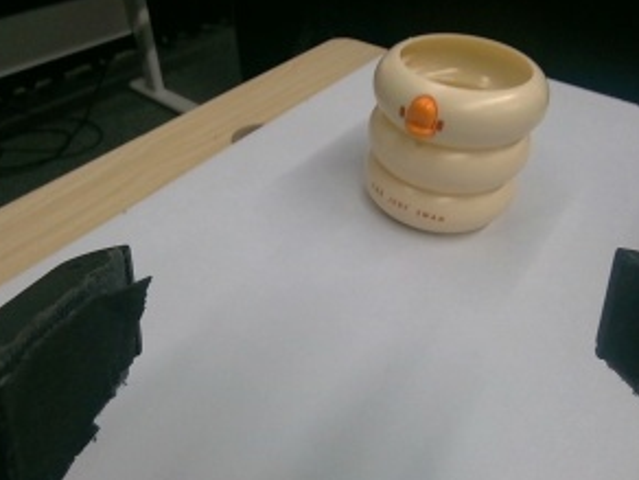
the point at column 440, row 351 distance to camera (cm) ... 24
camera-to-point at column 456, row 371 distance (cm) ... 24
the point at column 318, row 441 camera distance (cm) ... 21
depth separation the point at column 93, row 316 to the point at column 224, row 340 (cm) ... 17
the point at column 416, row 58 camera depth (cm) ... 31
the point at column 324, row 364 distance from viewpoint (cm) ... 24
